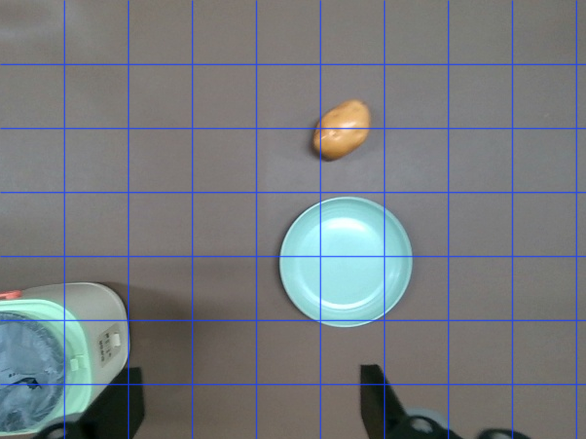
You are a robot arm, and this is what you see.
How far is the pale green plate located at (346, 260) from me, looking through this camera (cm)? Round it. 58 cm.
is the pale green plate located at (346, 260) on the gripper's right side Yes.
